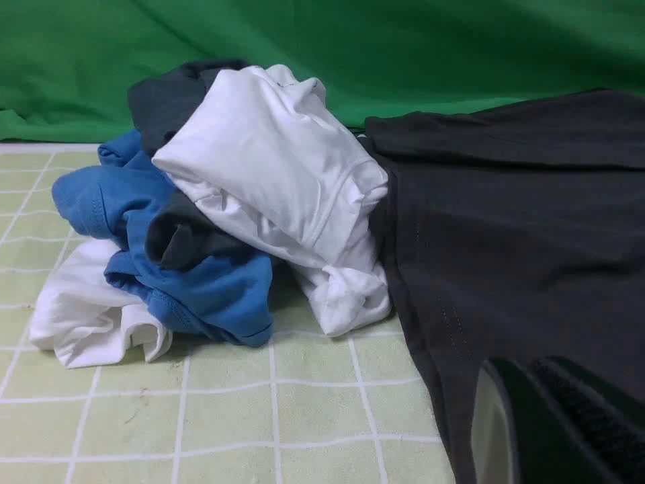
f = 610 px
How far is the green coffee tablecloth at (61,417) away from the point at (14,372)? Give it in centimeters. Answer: approx. 4.7 cm
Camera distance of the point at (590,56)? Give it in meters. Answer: approx. 0.618 m
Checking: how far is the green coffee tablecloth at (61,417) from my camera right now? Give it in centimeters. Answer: approx. 29.9 cm
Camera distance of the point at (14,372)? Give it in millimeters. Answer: approx. 324 mm
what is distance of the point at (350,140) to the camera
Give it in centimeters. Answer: approx. 41.4 cm
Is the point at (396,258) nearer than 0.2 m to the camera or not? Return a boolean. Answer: false
